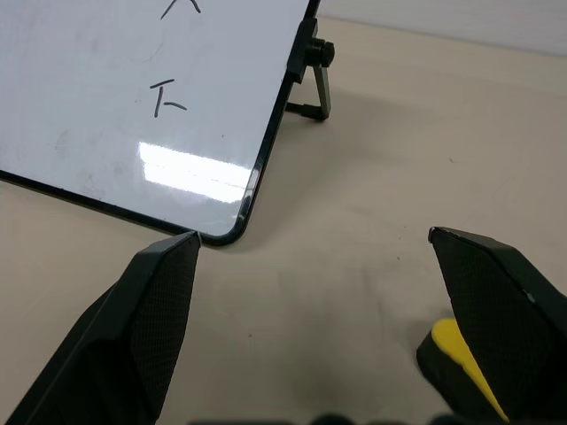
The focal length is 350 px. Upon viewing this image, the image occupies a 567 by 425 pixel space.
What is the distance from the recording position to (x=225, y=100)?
190 millimetres

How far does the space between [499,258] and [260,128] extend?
0.450 feet

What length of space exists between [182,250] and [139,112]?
0.139 m

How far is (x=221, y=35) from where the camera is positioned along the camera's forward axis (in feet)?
0.638

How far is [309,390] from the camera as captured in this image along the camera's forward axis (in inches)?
5.53

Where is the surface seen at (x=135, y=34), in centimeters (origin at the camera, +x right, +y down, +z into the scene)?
(-8.4, -10.5, 20.3)

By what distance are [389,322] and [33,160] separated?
0.220 m

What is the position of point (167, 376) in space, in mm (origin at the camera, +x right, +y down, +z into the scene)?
(-25, 37, 78)

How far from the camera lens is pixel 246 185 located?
7.23 inches

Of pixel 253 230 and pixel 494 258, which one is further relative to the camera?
pixel 253 230

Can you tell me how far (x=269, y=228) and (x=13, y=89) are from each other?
0.180m

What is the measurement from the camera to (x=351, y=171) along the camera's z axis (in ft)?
0.746

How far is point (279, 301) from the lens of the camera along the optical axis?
0.168m

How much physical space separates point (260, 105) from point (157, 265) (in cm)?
13.4

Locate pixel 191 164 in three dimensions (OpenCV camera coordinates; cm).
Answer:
(-4.7, -2.6, 19.0)

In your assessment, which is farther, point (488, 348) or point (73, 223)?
point (73, 223)

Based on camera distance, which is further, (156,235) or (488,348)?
(156,235)

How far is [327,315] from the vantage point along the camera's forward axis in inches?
6.52

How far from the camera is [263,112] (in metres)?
0.187

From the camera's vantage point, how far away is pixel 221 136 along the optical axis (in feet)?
0.618

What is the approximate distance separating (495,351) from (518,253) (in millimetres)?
21
